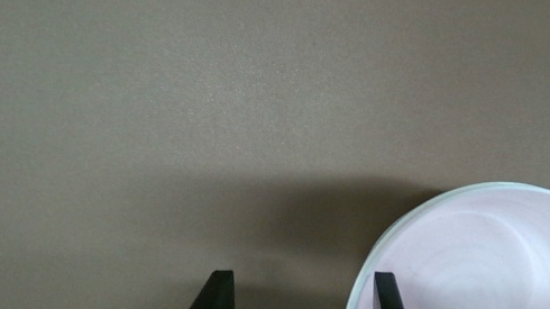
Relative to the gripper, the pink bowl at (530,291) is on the right.
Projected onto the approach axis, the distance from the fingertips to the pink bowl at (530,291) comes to 3.1 cm.
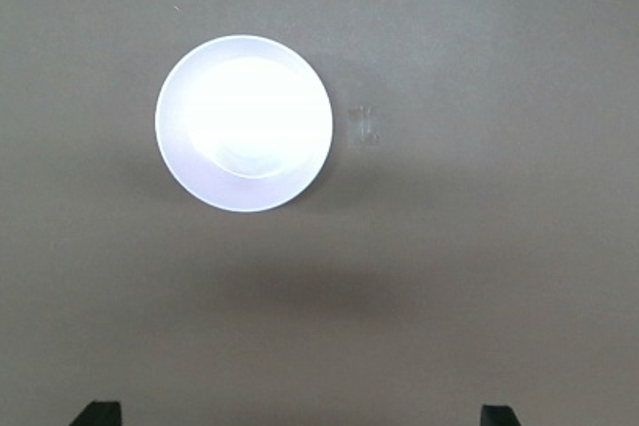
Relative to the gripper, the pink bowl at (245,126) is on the left.
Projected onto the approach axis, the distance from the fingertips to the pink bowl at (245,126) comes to 29.3 cm.
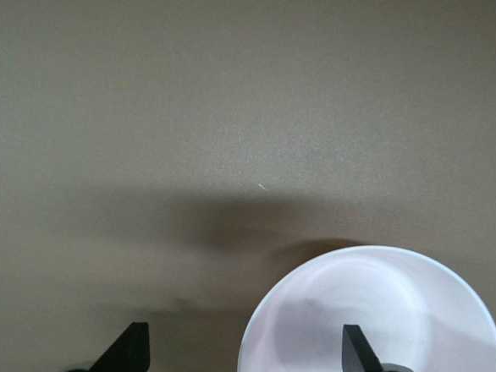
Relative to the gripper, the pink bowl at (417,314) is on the right.
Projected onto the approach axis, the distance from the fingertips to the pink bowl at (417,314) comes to 2.2 cm.
